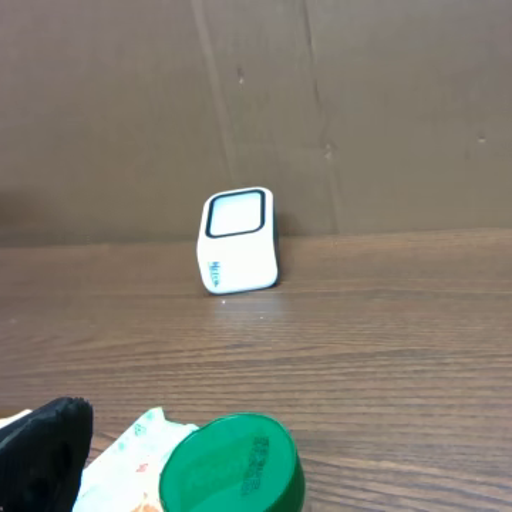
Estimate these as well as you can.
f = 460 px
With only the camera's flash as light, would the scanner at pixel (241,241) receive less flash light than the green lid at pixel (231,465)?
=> yes
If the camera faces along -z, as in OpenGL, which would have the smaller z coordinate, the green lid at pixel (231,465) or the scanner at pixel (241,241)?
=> the scanner
